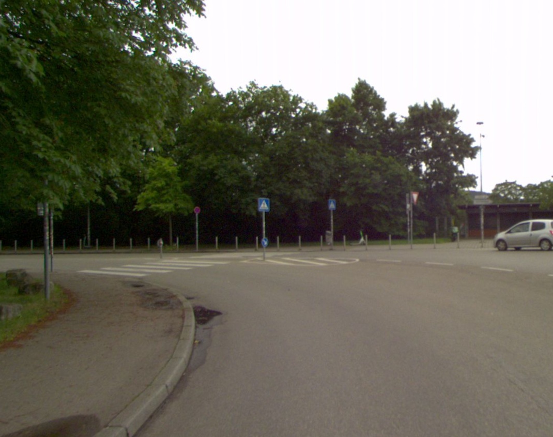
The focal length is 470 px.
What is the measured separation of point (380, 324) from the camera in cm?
783

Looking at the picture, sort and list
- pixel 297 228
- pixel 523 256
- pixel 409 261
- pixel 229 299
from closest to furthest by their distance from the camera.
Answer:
pixel 229 299 → pixel 523 256 → pixel 409 261 → pixel 297 228

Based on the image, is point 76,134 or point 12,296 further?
point 12,296

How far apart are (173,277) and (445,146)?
29.1 metres

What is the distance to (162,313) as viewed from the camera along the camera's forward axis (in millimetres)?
10482

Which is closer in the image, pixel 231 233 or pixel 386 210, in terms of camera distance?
pixel 386 210

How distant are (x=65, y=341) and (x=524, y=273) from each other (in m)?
10.6

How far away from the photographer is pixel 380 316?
27.3ft

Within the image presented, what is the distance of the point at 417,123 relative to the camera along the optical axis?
41.5 m

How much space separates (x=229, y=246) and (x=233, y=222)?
32.1 feet

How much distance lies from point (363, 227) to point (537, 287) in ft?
97.0

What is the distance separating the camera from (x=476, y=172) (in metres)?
40.3

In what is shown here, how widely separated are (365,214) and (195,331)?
3049cm

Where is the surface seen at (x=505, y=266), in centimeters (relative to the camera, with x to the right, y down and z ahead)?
(734, 153, 1379)

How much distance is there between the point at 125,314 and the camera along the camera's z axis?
10503 millimetres

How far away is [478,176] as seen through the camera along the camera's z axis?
41565mm

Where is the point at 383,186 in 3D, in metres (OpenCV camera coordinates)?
(8.47, -2.52, 35.97)

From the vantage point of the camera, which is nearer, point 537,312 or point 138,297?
point 537,312

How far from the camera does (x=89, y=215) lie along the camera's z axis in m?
52.9

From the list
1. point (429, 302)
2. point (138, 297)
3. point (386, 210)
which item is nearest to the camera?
point (429, 302)

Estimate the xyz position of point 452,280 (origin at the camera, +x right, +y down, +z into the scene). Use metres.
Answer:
(4.77, 1.66, 11.98)

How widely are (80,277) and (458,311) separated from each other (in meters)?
16.6

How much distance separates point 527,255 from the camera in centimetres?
1741
